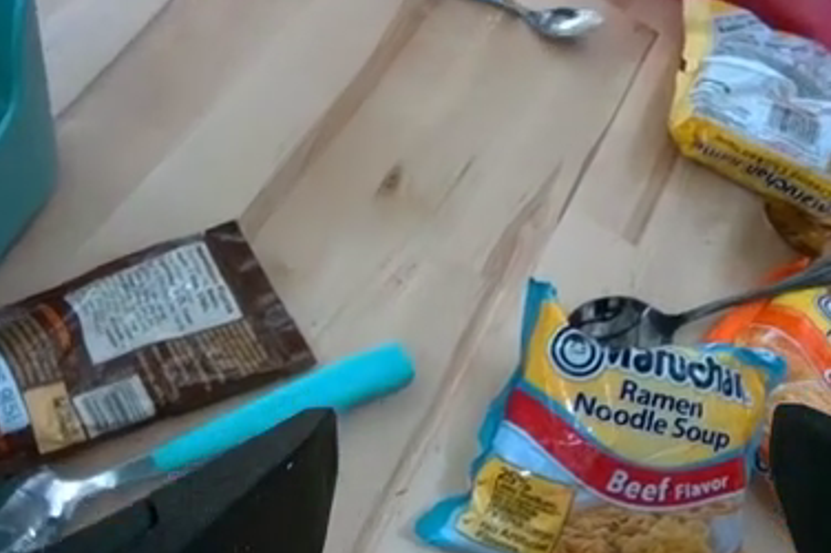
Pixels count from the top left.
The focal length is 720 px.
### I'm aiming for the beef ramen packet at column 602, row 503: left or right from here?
right

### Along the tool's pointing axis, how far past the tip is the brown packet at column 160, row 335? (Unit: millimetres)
169 millimetres

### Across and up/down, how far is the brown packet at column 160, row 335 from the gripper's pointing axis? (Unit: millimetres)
144 millimetres left, then 52 millimetres down

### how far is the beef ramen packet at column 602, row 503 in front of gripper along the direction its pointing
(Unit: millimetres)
139 millimetres

